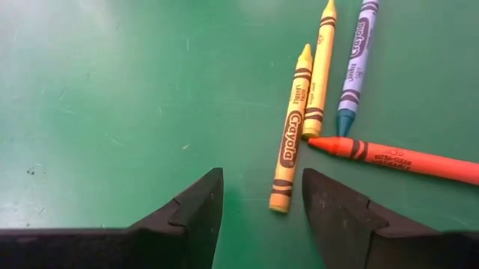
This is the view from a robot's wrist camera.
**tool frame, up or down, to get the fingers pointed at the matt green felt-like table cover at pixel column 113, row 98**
Up

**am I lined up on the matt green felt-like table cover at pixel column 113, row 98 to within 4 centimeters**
No

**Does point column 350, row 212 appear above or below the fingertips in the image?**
Below

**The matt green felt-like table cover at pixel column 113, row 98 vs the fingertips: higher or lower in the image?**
Higher

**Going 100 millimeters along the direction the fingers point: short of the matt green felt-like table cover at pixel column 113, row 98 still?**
No

